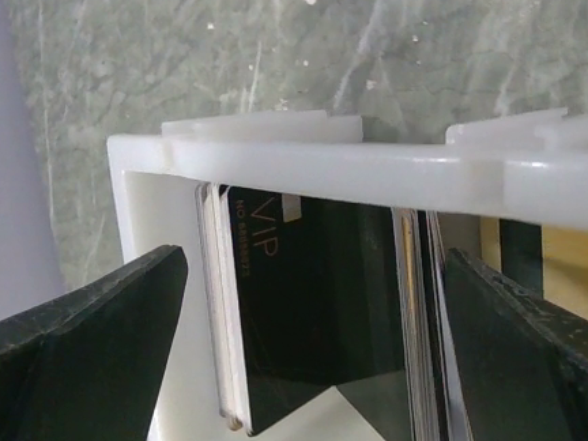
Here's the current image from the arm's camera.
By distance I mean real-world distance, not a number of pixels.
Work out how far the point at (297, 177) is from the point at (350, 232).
0.06 m.

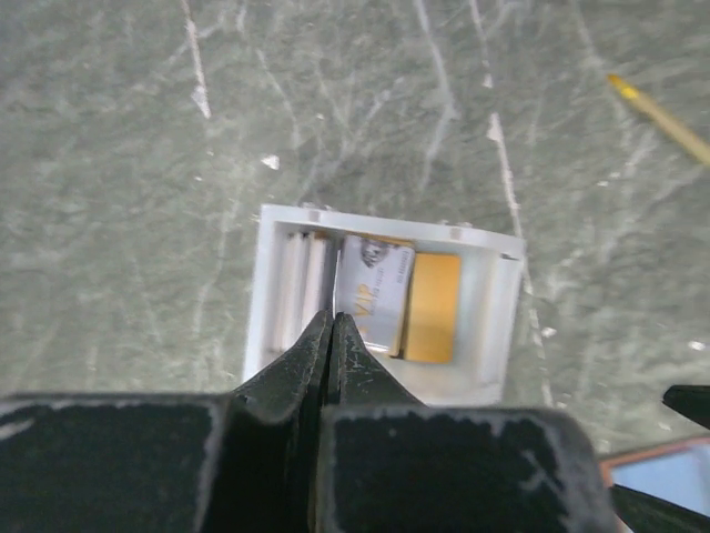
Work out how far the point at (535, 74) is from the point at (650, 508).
0.29 m.

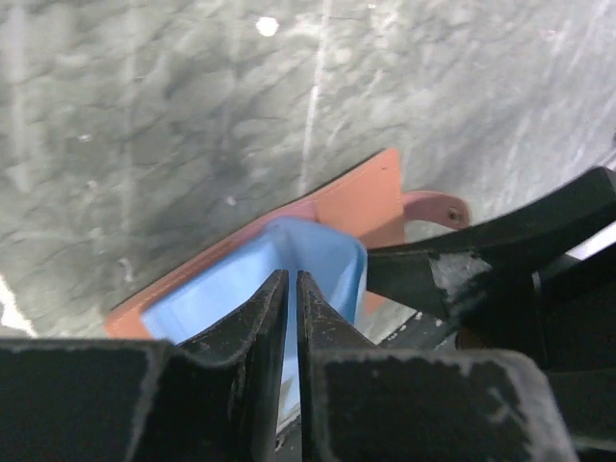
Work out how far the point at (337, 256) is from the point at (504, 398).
0.13 m.

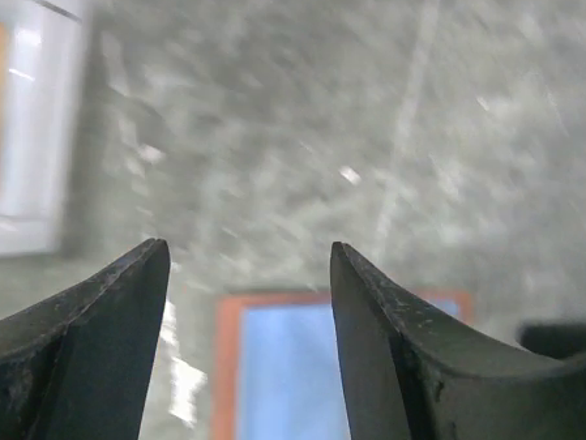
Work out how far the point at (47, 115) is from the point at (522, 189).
0.28 m.

